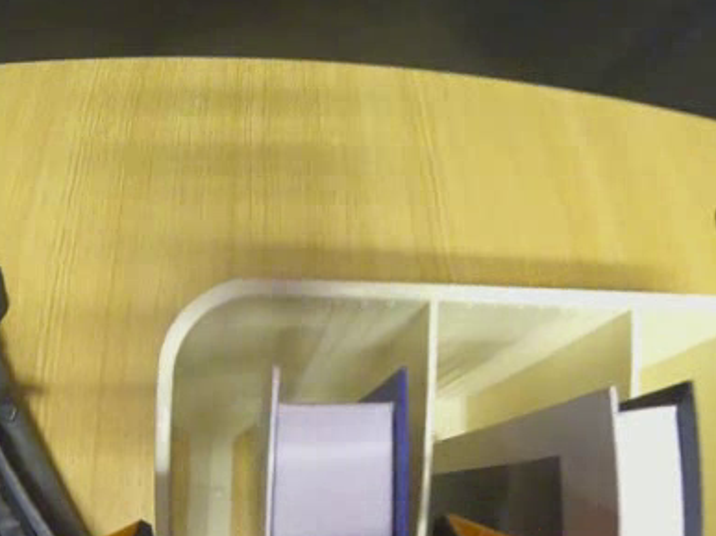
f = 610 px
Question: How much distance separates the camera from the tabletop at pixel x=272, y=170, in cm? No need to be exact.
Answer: 42 cm or so.

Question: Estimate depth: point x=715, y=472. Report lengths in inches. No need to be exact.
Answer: That's 9 in.

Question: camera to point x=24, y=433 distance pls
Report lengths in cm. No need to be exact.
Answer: The depth is 28 cm.

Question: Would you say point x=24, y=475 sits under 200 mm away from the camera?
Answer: No

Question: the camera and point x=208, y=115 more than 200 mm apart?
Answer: Yes

